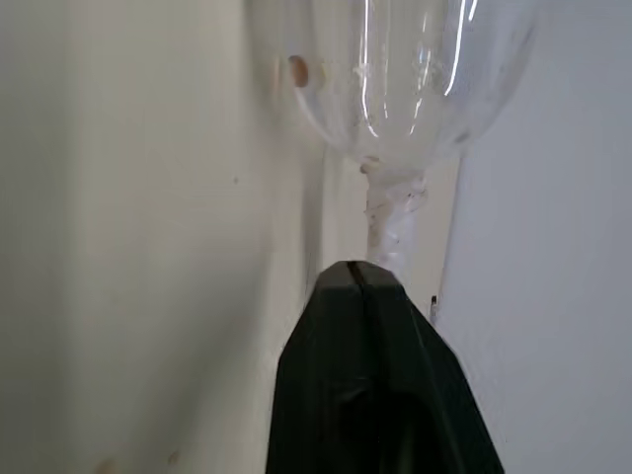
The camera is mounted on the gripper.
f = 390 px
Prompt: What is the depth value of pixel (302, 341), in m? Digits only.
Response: 0.066

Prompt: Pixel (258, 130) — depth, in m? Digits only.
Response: 0.104

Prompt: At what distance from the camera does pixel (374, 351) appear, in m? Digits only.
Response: 0.065

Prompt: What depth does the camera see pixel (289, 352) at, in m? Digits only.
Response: 0.068

